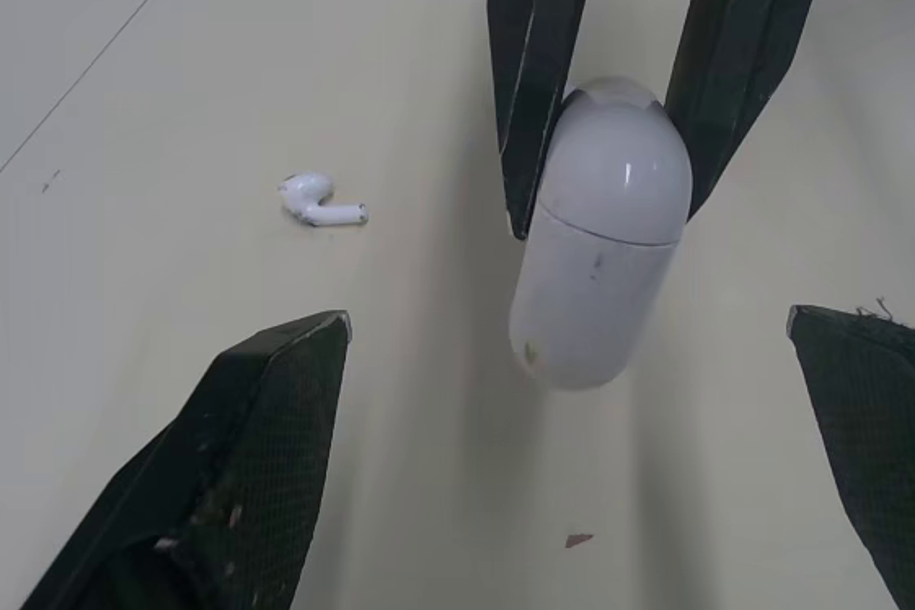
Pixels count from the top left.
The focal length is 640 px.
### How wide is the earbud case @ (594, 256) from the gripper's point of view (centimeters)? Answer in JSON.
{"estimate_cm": 2.0}

